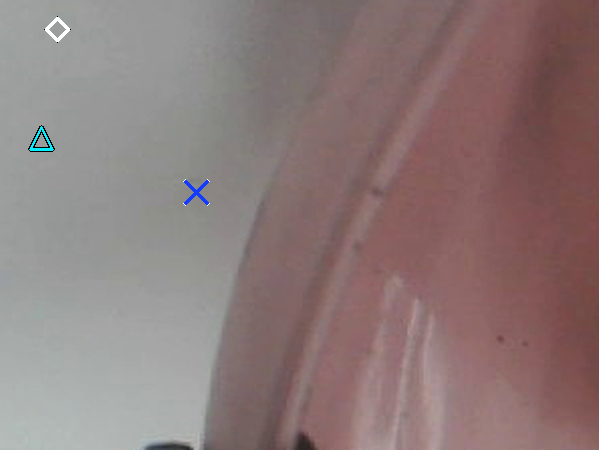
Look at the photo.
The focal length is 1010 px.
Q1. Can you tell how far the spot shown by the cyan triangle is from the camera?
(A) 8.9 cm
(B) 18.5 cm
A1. (B)

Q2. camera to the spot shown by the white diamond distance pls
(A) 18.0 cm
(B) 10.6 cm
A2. (A)

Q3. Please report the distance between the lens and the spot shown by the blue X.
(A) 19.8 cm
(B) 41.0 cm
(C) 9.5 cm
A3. (A)

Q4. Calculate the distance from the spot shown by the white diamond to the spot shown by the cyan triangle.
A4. 2.0 cm

